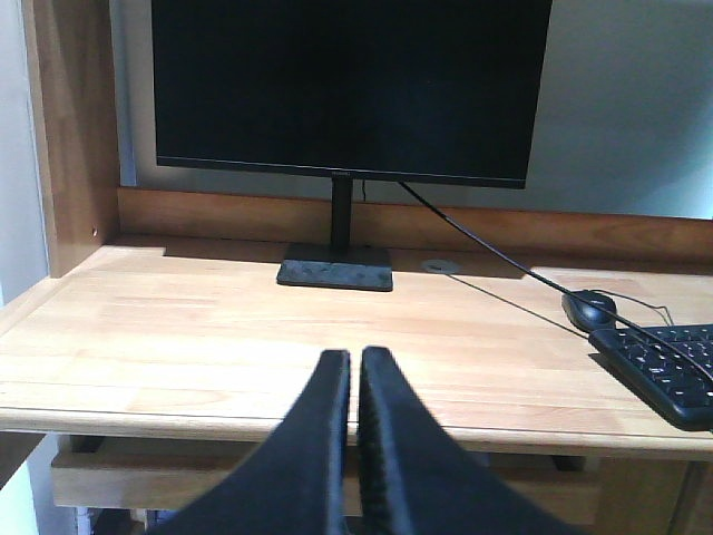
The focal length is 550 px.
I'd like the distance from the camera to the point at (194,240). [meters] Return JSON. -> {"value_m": 0.943}
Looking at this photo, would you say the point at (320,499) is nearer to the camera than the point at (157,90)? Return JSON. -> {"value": true}
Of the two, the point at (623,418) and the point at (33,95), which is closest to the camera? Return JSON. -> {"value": "point at (623,418)"}
